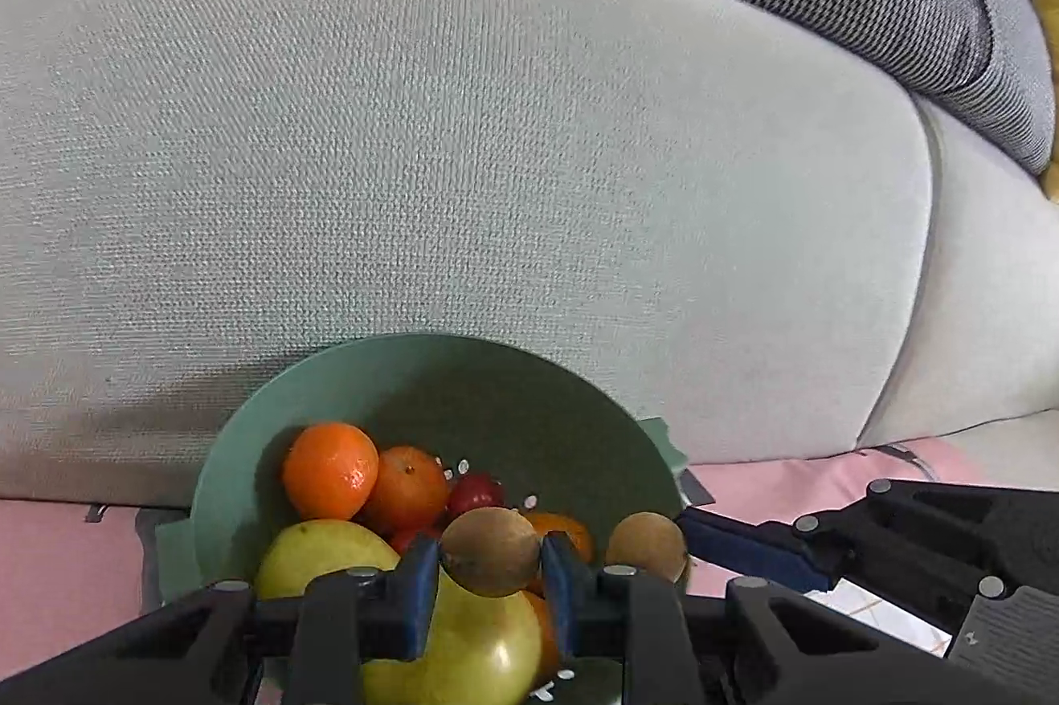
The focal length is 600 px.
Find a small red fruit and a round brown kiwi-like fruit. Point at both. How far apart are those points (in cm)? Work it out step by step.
Small red fruit: pixel (476, 491), depth ≈ 30.1 cm
Round brown kiwi-like fruit: pixel (491, 552), depth ≈ 13.9 cm
Difference in the image plane ≈ 1.4 cm
Depth difference = 30.1 − 13.9 = 16.2 cm
Total distance = √(difference in the image plane² + depth difference²) = √(1.4² + 16.2²) = 16.3 cm
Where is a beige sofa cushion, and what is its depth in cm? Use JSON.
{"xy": [412, 149], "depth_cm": 25.2}
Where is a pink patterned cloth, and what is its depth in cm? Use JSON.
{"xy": [3, 576], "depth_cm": 22.7}
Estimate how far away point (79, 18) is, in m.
0.18
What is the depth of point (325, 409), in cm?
27.7
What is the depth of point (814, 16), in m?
0.33
